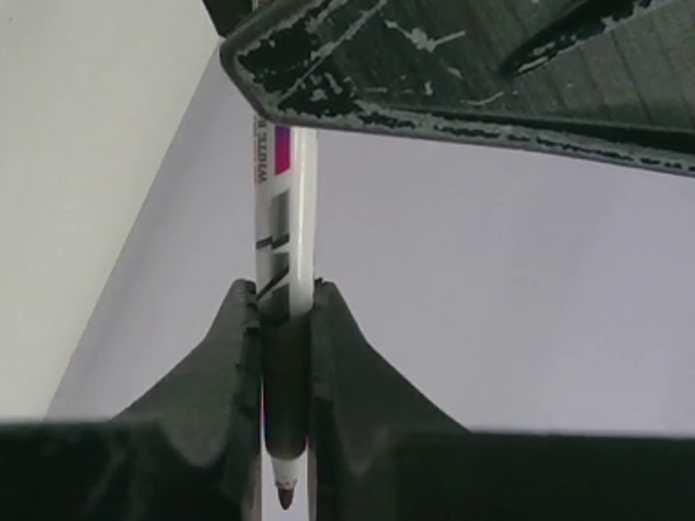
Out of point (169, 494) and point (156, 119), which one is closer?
point (169, 494)

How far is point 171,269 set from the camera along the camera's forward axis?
0.69 metres

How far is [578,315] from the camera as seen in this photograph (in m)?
0.66

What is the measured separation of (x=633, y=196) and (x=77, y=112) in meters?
0.49

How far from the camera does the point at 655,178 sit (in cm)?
67.1

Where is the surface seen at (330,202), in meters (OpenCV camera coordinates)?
(-0.018, -0.057, 0.687)

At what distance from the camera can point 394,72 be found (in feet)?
0.30

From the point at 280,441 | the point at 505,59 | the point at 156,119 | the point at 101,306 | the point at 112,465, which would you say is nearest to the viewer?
the point at 112,465

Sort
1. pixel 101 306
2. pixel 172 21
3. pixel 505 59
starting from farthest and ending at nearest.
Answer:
pixel 101 306, pixel 172 21, pixel 505 59

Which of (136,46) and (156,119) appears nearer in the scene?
(136,46)

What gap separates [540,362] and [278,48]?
1.999 ft

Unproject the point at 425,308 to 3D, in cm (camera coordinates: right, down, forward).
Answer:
(7.0, 4.3, 67.0)

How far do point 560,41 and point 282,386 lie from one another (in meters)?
0.07

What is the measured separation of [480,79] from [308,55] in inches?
0.91

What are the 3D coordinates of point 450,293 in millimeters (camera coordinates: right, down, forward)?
(94, 29, 670)

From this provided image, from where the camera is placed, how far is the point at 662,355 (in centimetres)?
65.1

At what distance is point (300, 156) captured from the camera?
0.11 metres

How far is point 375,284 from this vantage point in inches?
26.60

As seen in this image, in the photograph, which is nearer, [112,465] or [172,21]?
[112,465]

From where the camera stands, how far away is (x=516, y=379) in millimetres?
658

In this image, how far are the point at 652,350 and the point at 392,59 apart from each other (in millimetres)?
629

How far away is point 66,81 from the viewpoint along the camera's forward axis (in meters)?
0.47

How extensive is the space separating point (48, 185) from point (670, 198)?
53.9 centimetres
